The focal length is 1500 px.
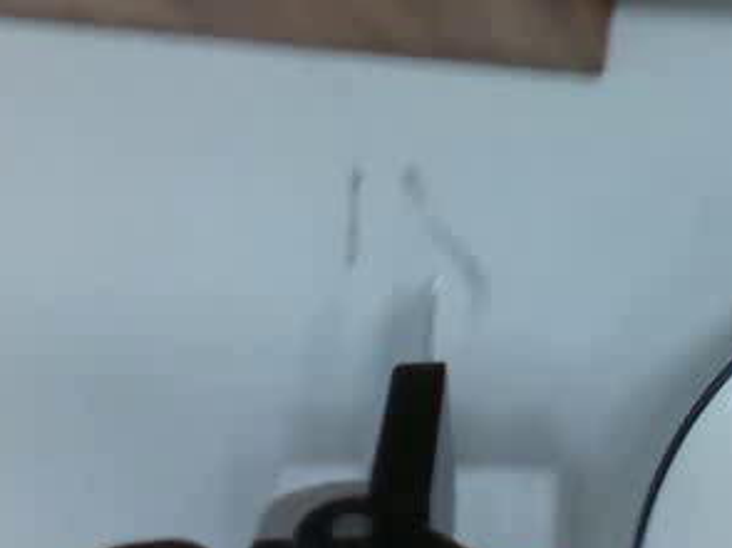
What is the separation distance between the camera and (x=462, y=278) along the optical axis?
40.1 centimetres

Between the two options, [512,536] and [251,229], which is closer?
[512,536]

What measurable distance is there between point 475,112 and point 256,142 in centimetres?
6.2

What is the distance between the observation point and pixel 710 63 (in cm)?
39.3

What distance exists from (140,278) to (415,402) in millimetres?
266

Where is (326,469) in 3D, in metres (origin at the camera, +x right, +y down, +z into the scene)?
(-0.010, 0.050, 0.385)

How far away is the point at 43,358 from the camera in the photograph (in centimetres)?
43.0

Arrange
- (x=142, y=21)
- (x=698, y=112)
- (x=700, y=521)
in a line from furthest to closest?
(x=142, y=21)
(x=698, y=112)
(x=700, y=521)

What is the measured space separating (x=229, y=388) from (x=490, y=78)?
0.11m

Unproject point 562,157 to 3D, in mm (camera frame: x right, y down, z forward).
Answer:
(52, -31, 400)

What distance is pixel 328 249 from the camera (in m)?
0.41

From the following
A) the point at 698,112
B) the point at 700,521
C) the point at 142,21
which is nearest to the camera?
the point at 700,521

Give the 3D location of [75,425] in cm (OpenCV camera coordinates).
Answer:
(-7.8, 4.1, 42.3)

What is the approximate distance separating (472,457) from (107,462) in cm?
10.0

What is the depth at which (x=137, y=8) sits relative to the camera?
0.41 metres

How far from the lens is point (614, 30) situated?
402 mm

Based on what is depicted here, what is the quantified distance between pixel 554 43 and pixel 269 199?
94mm

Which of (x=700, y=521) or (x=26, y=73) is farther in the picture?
(x=26, y=73)

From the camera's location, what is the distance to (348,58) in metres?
0.42

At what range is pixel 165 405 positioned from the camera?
1.369ft

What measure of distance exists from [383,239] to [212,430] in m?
0.07

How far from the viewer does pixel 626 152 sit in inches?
15.54
